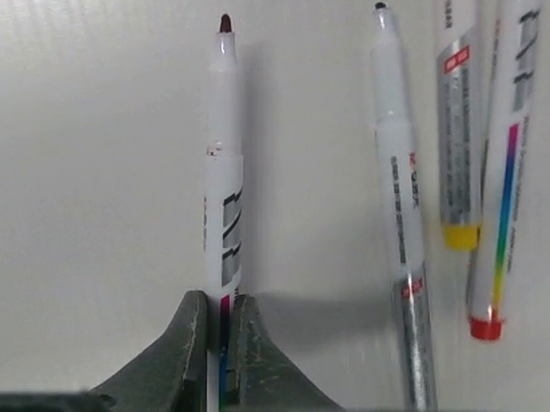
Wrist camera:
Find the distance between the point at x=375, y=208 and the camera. Estimated at 0.153 m.
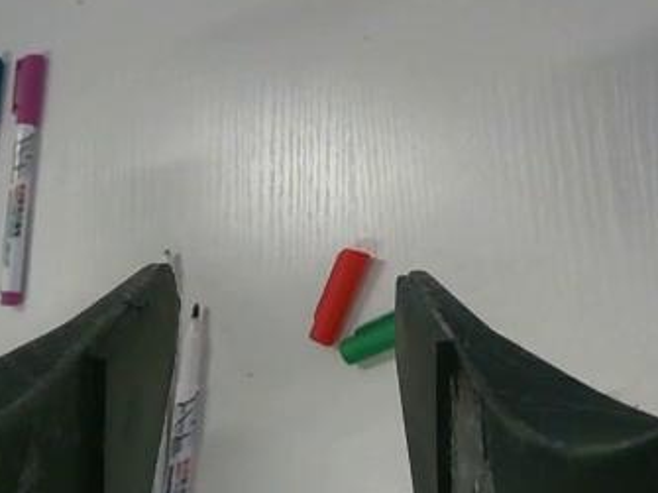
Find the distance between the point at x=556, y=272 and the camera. Estimated at 0.288 m.
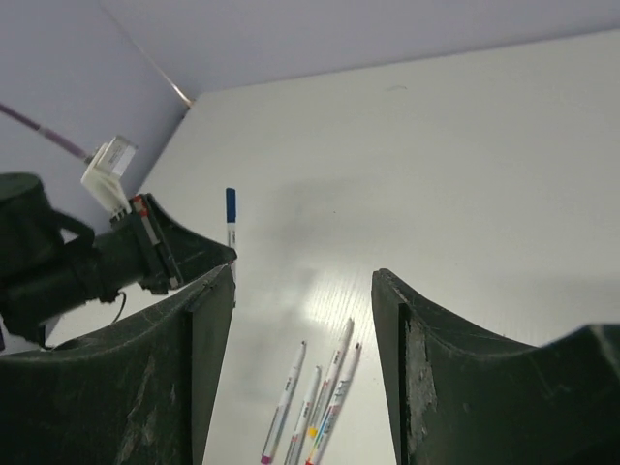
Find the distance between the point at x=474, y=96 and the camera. Estimated at 0.560 m.
